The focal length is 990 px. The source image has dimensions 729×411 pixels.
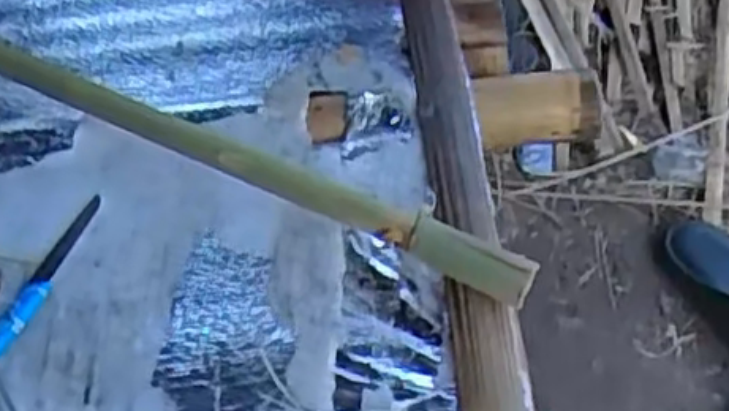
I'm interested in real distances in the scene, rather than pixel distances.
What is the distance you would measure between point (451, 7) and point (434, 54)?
0.057 m

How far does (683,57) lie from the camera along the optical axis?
1513 mm

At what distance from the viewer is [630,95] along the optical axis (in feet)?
4.817

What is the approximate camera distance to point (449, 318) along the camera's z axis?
648 mm

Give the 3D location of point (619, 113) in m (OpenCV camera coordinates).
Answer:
(0.376, -0.137, 1.444)

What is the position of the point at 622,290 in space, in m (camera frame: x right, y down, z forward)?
(0.329, 0.106, 1.270)

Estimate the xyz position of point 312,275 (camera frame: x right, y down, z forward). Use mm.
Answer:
(-36, 48, 690)

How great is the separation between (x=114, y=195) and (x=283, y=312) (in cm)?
17.4

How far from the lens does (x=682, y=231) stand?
1336 mm

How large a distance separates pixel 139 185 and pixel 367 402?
0.249 m

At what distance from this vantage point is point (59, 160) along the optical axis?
0.769m

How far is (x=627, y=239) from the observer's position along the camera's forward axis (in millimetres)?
1350

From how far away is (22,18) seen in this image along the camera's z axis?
91.0cm

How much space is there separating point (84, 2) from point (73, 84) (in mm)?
160

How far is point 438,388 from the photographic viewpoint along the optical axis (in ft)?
2.028

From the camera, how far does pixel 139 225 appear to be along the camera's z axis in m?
0.723

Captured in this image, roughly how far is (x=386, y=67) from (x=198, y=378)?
313 mm

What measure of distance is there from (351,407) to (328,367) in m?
0.031
